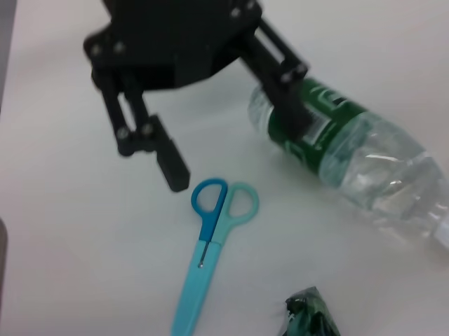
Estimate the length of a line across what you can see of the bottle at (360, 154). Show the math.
True size ≈ 5.6 cm
Edges: (337, 190), (384, 119)
Size in the image = √((384 - 337)² + (190 - 119)²) = 85 px
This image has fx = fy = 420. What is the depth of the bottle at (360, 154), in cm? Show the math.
Distance from the camera = focal length × true size / size in the image = 420 × 5.6 / 85 = 27.7 cm
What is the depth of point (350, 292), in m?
0.275
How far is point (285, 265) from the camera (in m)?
0.294
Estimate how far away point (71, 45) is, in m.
0.502
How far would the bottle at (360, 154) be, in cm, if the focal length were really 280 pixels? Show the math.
Distance from the camera = focal length × true size / size in the image = 280 × 5.6 / 85 = 18.4 cm
